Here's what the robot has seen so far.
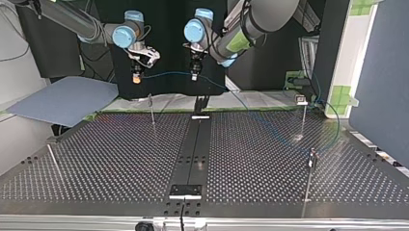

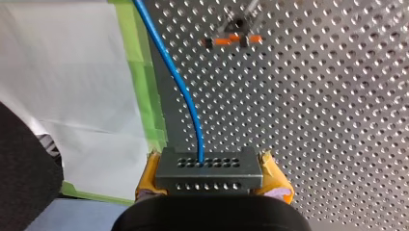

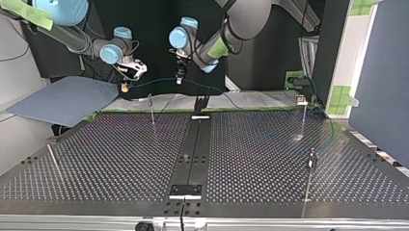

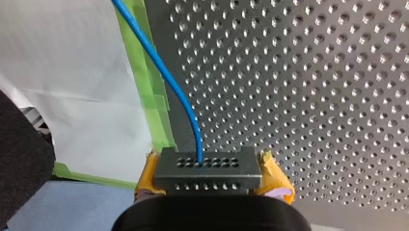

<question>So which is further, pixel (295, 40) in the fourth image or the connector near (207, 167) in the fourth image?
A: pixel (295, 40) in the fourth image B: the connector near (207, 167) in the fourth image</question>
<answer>A</answer>
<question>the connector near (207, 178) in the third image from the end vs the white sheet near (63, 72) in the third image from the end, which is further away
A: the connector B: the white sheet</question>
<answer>B</answer>
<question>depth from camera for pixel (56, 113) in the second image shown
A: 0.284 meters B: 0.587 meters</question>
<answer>B</answer>
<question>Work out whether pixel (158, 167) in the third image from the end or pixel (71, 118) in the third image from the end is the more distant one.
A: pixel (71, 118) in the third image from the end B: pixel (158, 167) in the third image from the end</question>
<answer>A</answer>
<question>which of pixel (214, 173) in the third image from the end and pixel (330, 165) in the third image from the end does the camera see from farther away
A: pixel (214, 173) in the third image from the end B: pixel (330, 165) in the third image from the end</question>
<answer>B</answer>
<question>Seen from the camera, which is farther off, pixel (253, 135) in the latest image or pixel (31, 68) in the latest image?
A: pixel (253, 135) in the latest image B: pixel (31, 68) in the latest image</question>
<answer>B</answer>
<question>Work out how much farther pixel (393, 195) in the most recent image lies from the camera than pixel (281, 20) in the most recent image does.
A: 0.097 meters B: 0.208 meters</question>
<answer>A</answer>
